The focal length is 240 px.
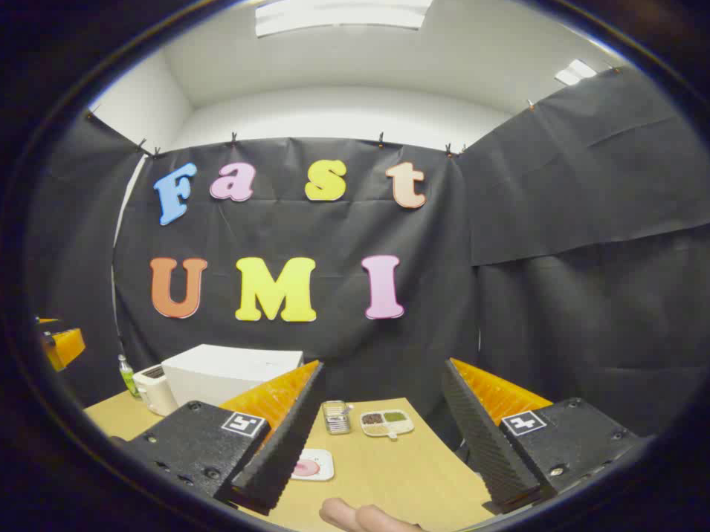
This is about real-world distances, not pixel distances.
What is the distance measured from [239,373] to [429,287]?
3.001 ft

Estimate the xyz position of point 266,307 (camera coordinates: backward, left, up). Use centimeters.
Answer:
(-100.0, 39.7, -20.5)

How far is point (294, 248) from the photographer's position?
1.071 meters

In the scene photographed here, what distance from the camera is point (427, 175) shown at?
1.202 meters

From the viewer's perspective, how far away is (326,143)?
116.9 cm

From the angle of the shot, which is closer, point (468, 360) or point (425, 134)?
point (468, 360)

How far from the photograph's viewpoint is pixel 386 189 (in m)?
1.169

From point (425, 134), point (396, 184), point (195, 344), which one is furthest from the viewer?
point (425, 134)

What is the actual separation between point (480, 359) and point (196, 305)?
4.600 ft

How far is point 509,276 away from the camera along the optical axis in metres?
0.854

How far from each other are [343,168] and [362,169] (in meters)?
0.105

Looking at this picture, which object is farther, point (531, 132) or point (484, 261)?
point (484, 261)

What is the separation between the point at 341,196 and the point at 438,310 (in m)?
0.796

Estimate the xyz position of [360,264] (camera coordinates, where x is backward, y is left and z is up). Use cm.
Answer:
(-110.5, -2.7, 1.0)

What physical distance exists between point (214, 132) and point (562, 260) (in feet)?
8.136

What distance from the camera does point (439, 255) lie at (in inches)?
44.41

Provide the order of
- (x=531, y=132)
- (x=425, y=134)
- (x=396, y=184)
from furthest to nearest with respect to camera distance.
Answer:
(x=425, y=134), (x=396, y=184), (x=531, y=132)

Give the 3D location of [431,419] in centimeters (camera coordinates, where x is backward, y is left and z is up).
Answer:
(-98.0, -39.0, -93.5)

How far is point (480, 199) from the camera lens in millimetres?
1030

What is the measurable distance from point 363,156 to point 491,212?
2.469 feet

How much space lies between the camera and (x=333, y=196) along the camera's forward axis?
1138mm

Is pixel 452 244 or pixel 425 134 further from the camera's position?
pixel 425 134

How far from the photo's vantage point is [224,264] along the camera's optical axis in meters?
0.997
